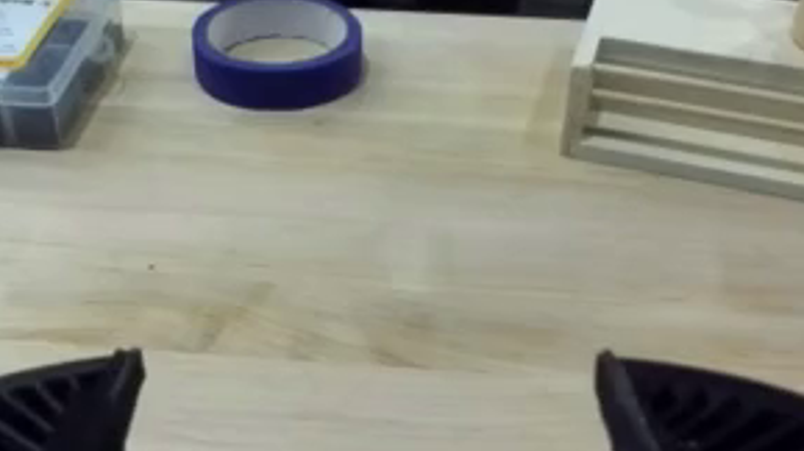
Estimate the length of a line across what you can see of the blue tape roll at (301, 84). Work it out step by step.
True span: about 8.9 cm
Edges: (196, 52), (360, 52)
Span in the image = 360 - 196 = 164 px
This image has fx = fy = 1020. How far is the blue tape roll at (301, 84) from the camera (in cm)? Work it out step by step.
Depth = focal length * true span / span in the image = 1020 * 8.9 / 164 = 55.4 cm
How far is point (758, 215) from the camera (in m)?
0.487
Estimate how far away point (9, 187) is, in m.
0.491
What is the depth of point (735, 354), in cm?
41.2
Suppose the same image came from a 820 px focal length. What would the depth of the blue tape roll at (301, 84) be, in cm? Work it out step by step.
Depth = focal length * true span / span in the image = 820 * 8.9 / 164 = 44.5 cm
